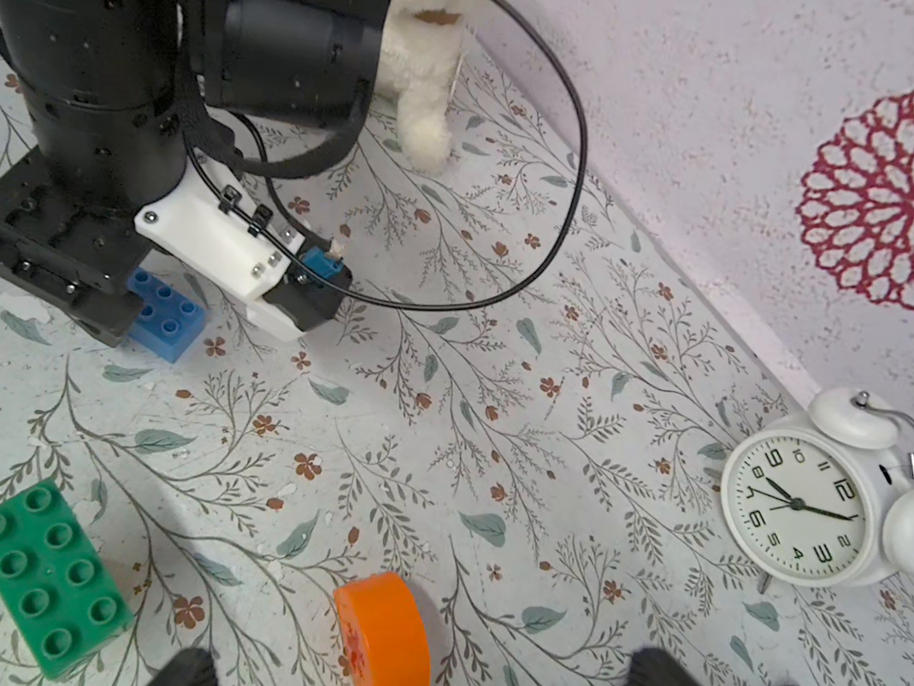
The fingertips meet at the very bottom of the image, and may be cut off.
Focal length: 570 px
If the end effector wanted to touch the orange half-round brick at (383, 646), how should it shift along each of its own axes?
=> Left 0.8 inches, down 6.3 inches and forward 5.2 inches
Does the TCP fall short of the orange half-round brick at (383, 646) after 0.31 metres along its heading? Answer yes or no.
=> No
